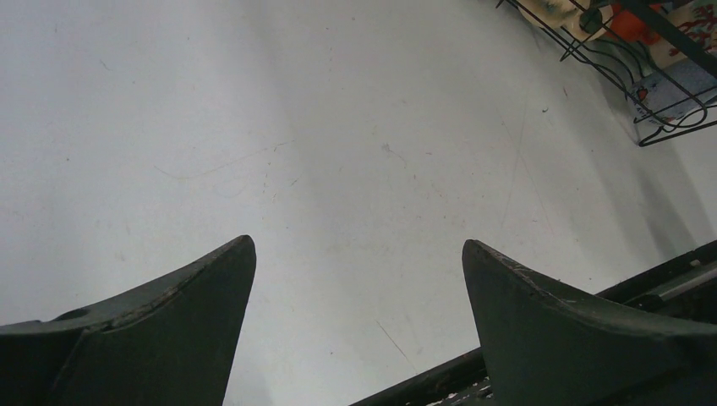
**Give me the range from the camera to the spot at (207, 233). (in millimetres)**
From where the picture was taken, the spot at (207, 233) is about 413 millimeters away.

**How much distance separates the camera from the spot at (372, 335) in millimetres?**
The distance between the lens and the spot at (372, 335) is 417 millimeters.

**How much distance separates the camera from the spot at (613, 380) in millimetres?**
Along the camera's viewing axis, the spot at (613, 380) is 61 millimeters out.

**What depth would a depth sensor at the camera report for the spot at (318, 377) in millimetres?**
The camera is separated from the spot at (318, 377) by 400 millimeters.

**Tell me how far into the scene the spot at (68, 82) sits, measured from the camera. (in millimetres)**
The range from the camera to the spot at (68, 82) is 424 millimeters.

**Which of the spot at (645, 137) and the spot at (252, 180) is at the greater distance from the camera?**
Of the spot at (645, 137) and the spot at (252, 180), the more remote from the camera is the spot at (645, 137).

